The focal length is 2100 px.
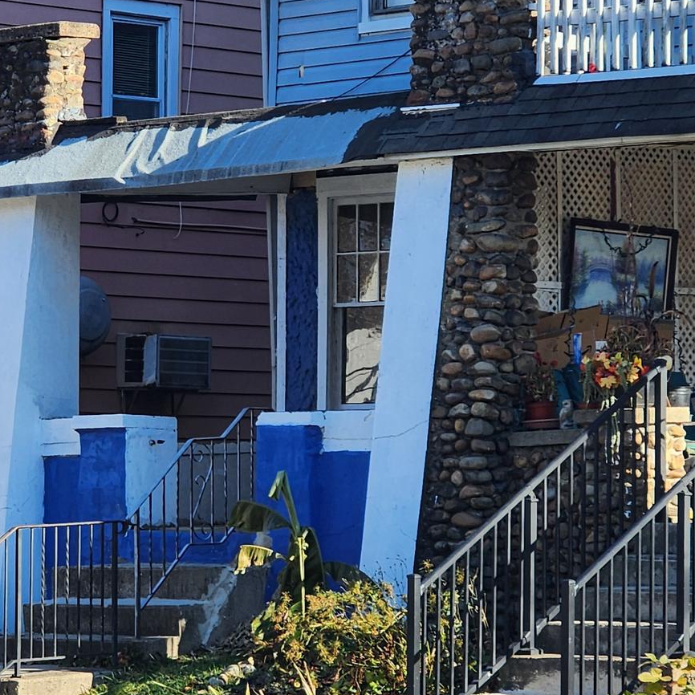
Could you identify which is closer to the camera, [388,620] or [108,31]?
[388,620]

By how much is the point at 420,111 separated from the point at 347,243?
2765mm

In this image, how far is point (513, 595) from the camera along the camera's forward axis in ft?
48.0

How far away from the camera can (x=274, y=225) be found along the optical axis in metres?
18.9

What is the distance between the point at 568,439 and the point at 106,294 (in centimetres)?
768

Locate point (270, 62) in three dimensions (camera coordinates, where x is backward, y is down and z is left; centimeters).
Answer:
(-1934, -263, 71)

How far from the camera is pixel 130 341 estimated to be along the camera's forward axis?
20753 millimetres

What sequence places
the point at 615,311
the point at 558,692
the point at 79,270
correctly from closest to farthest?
the point at 558,692 < the point at 615,311 < the point at 79,270

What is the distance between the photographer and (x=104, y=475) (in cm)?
1729

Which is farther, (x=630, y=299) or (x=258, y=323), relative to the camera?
(x=258, y=323)

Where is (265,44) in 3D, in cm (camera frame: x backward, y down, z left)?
(-1944, -281, 76)

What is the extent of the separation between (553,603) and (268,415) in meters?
3.42

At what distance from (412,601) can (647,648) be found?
160cm

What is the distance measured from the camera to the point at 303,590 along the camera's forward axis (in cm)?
1463

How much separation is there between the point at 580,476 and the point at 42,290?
556 centimetres

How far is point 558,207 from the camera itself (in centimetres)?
1659

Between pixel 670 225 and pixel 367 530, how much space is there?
3864 millimetres

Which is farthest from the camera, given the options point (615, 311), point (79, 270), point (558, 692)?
point (79, 270)

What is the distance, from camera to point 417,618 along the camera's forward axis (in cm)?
1250

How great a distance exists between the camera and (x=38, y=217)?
1791 centimetres

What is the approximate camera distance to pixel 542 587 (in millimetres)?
14270

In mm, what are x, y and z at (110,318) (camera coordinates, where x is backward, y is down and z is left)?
(-21113, -294, 2387)

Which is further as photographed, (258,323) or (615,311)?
(258,323)
